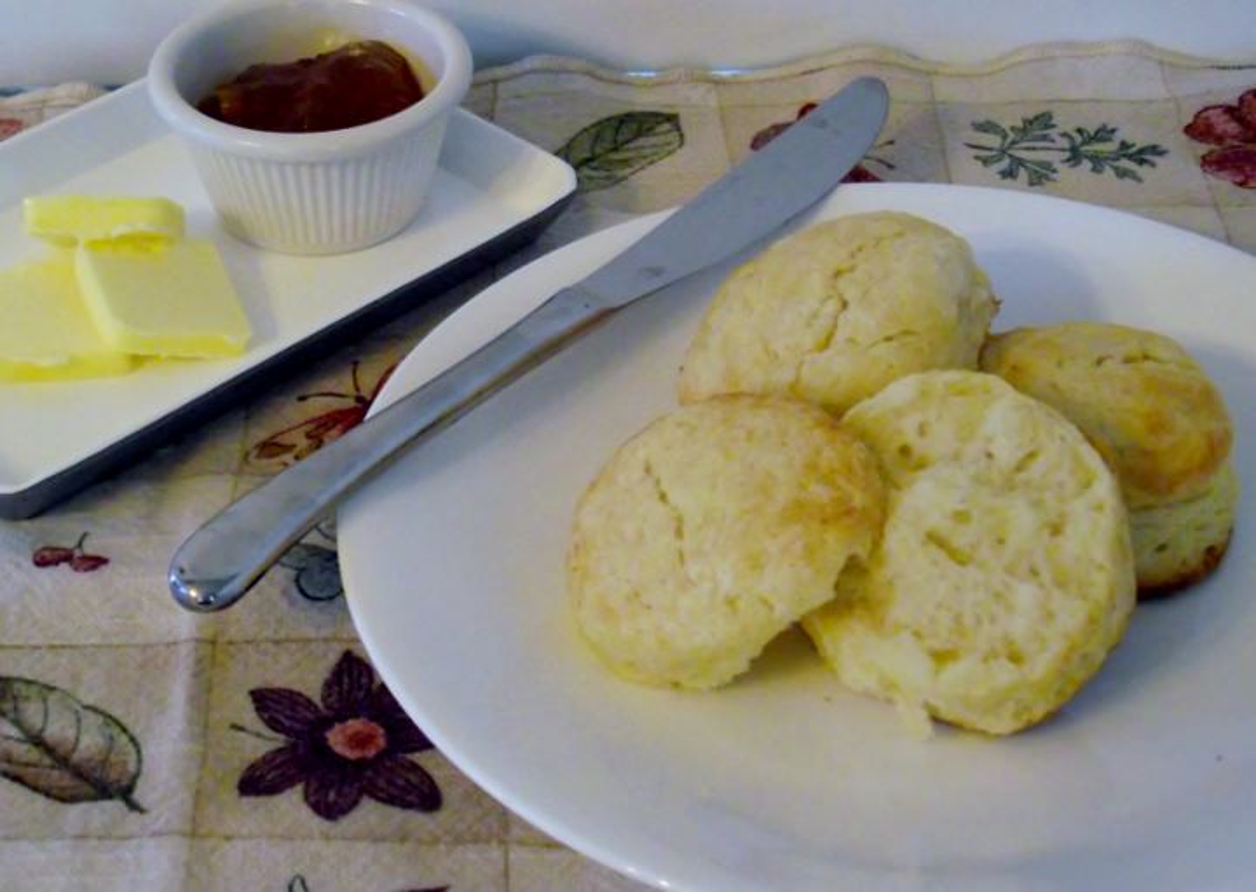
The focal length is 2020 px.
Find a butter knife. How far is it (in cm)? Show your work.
Location: (536, 339)
Opposite edges: (170, 585), (887, 103)
Span in pixels = sqrt((887 - 170)**2 + (585 - 103)**2) = 864 px
Physical span ~ 19.3 cm
Distance = focal length * physical span / span in pixels = 2020 * 19.3 / 864 = 45.1 cm
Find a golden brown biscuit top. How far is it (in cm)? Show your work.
Location: (1124, 402)
Opposite edges: (1007, 332), (1221, 463)
Span in pixels = sqrt((1221 - 1007)**2 + (463 - 332)**2) = 251 px
Physical span ~ 5.1 cm
Distance = focal length * physical span / span in pixels = 2020 * 5.1 / 251 = 41.0 cm
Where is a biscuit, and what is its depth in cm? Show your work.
Location: (981, 557)
Opposite edges: (974, 728), (988, 376)
Span in pixels = sqrt((988 - 974)**2 + (728 - 376)**2) = 352 px
Physical span ~ 6.6 cm
Distance = focal length * physical span / span in pixels = 2020 * 6.6 / 352 = 37.9 cm
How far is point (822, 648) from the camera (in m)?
0.391
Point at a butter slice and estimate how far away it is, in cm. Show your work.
Location: (163, 299)
Opposite edges: (77, 271), (252, 330)
Span in pixels = sqrt((252 - 77)**2 + (330 - 271)**2) = 185 px
Physical span ~ 4.4 cm
Distance = focal length * physical span / span in pixels = 2020 * 4.4 / 185 = 48.0 cm
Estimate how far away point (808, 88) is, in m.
0.613
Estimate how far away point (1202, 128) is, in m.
0.597
